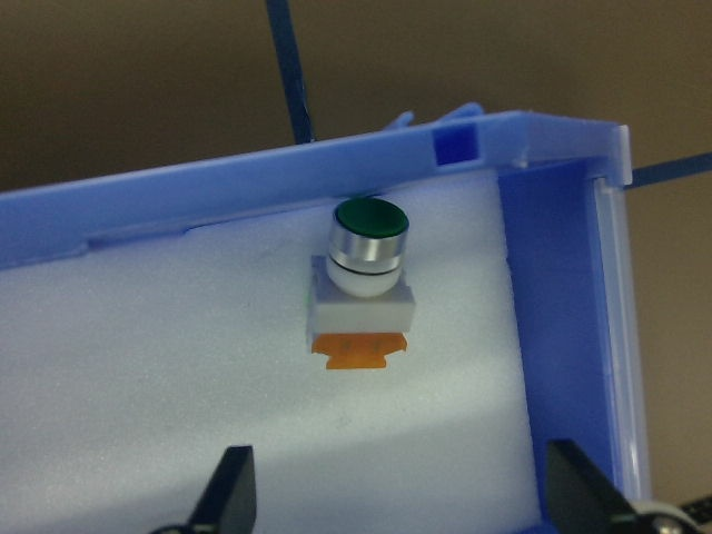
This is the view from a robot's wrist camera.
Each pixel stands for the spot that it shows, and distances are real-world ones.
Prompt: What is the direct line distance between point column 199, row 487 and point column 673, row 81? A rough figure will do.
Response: 32 cm

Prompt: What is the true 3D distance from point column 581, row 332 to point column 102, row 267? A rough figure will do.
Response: 22 cm

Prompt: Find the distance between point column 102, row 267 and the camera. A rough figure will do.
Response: 23 cm

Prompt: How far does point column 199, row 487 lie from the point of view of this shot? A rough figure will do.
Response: 25 cm

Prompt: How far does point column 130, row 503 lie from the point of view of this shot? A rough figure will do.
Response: 24 cm

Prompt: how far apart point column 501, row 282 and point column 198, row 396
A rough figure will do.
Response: 16 cm

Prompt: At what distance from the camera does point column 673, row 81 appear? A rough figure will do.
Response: 28 cm

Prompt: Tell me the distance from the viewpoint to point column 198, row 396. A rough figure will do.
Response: 24 cm

